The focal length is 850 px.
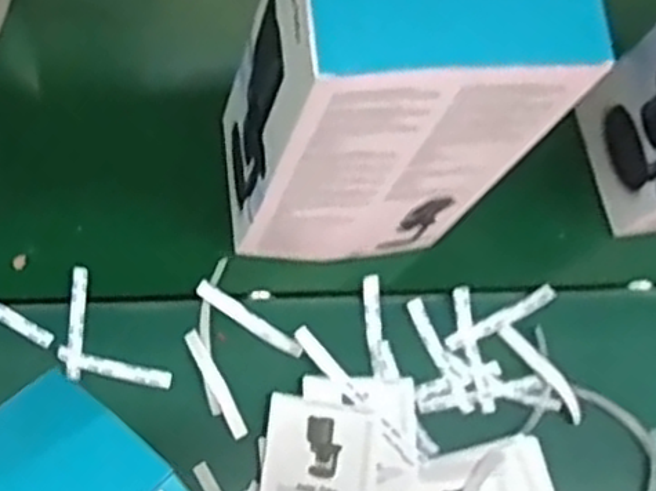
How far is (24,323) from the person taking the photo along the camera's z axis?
59.0cm

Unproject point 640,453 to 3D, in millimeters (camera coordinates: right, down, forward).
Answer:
(208, 151, 675)

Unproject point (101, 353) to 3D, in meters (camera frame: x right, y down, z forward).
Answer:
(-0.163, 0.077, 0.601)

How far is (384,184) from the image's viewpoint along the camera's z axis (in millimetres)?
574

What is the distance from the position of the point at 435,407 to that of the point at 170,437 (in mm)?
192

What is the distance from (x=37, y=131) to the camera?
0.812 m

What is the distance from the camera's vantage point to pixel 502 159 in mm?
579

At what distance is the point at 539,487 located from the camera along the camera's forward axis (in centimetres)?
64.1

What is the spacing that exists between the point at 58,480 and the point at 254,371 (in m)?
0.338

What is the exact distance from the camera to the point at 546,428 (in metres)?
0.672

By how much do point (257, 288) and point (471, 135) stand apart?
19.3 centimetres

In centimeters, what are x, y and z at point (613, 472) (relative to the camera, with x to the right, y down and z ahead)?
(19.1, 16.4, 67.1)

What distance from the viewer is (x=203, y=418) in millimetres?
603

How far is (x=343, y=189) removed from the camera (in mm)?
572

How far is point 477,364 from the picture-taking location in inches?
26.46
